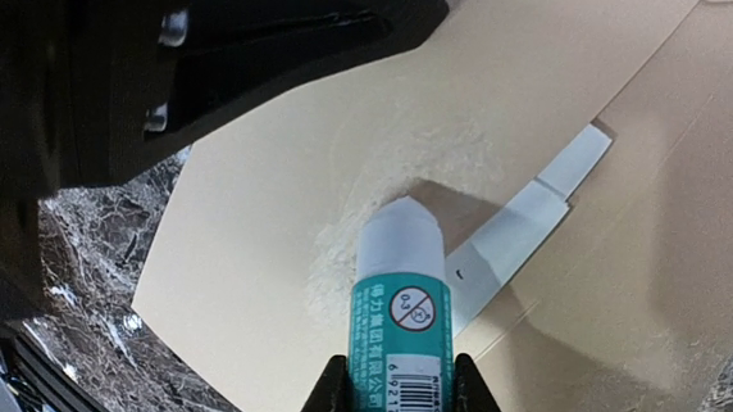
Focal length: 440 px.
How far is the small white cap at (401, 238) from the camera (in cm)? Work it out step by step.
Real span: about 1.9 cm
Edges: (360, 238), (442, 238)
Apparent span = 442 - 360 = 82 px
Depth = focal length * real span / apparent span = 440 * 1.9 / 82 = 10.2 cm
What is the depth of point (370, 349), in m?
0.08
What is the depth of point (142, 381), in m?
0.18
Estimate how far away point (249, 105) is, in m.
0.08
